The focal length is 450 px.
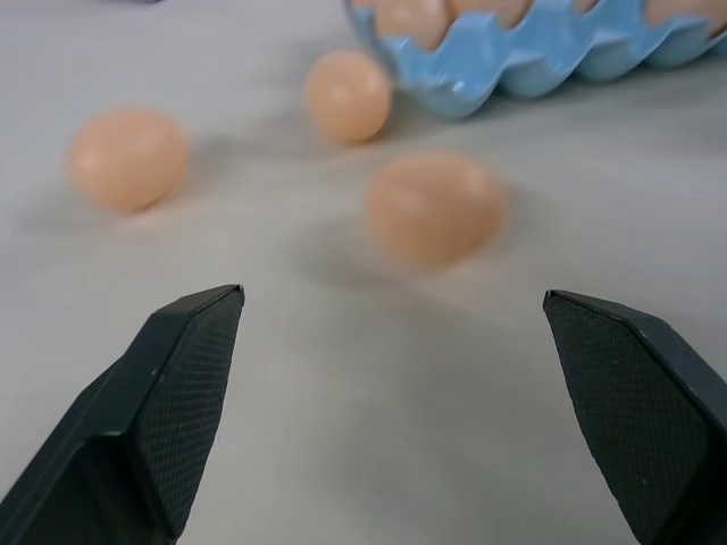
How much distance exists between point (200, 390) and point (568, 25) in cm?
23.8

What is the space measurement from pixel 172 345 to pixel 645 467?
7.5 cm

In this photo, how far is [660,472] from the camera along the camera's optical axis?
6.5 cm

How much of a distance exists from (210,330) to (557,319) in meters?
0.073

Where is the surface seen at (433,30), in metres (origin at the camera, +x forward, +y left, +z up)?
(0.232, -0.037, 0.128)

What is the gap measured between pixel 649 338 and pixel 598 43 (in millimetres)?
192

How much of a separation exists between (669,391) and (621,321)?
1.5 centimetres

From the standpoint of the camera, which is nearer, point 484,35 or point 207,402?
point 207,402

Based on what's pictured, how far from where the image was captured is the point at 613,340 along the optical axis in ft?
0.252

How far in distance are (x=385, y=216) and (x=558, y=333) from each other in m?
0.073

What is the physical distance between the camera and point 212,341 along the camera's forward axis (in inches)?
3.28

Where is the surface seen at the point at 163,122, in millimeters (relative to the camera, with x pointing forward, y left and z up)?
(185, 83, 63)

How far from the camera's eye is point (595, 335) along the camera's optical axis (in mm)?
83

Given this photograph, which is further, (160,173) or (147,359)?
(160,173)

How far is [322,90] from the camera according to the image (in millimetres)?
203

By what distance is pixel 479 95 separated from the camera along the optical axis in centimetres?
20.8

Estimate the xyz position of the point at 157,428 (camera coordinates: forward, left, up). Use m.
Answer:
(0.062, 0.029, -0.022)

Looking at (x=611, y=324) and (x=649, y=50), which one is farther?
(x=649, y=50)

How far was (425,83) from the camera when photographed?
0.707ft

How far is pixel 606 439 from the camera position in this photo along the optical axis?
0.255 ft

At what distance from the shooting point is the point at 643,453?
0.068 m
